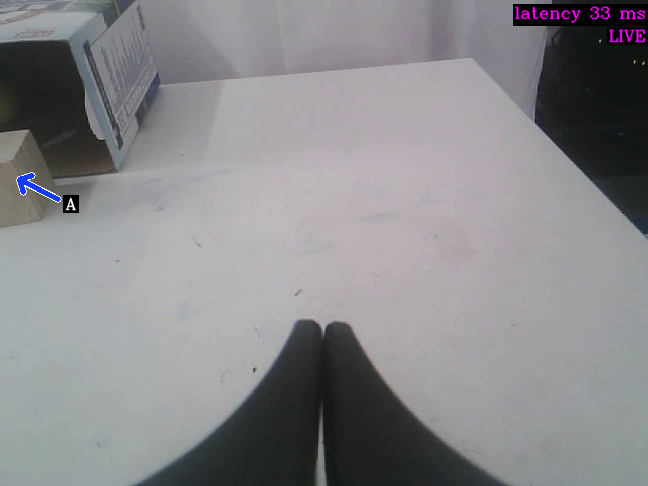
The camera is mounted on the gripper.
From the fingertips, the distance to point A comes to 32.8 cm.
